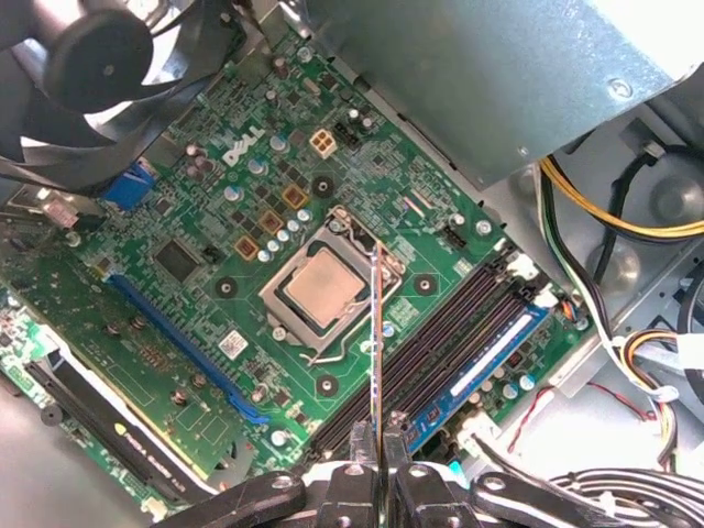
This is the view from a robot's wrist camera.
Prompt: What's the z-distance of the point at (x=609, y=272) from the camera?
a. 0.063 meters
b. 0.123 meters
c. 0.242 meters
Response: c

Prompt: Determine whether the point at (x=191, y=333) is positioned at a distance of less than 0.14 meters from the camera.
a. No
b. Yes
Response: a

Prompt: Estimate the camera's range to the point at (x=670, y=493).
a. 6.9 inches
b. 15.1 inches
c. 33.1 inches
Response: a

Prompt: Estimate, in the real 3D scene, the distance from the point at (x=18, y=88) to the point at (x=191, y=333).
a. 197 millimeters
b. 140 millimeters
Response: b

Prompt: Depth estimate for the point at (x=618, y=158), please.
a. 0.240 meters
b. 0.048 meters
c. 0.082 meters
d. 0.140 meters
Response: a

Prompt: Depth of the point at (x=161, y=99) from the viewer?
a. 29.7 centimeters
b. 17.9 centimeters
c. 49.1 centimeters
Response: b

